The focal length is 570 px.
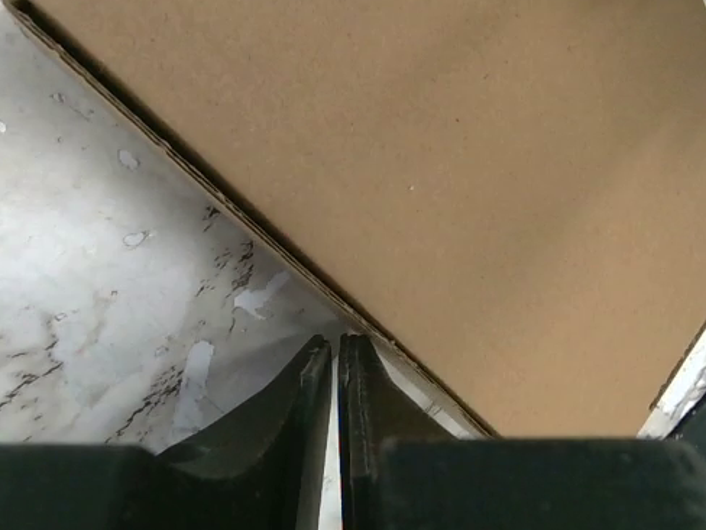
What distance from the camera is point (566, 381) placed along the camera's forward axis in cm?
15.9

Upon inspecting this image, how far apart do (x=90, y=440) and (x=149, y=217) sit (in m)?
0.05

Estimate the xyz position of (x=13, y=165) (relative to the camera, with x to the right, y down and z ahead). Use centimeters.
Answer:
(-6.7, -1.9, 11.2)

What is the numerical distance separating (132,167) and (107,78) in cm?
3.3

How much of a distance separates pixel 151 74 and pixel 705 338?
0.26 m

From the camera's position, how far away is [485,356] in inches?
5.60

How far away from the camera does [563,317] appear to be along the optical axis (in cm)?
15.3

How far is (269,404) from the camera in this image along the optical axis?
0.09 metres

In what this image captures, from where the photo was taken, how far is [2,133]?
4.34 inches

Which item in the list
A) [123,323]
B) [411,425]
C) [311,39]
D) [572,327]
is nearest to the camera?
[411,425]

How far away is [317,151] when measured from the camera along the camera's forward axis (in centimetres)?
11.1

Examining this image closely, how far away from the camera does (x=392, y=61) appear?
0.11 meters

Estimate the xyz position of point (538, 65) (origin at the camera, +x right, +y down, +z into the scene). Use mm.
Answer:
(43, -46, 132)

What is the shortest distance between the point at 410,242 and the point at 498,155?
3.0 centimetres

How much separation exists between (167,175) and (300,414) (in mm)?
65

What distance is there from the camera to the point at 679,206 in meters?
0.17

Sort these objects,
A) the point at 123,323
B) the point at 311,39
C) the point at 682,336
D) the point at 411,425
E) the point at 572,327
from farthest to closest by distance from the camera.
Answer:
the point at 682,336 > the point at 572,327 > the point at 123,323 > the point at 311,39 > the point at 411,425

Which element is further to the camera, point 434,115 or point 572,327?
point 572,327

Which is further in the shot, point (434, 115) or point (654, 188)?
point (654, 188)

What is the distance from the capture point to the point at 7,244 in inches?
4.50

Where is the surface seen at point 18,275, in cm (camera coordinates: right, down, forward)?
(-6.8, 0.2, 11.6)

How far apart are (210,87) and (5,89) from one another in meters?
0.04

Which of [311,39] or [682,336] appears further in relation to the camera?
[682,336]
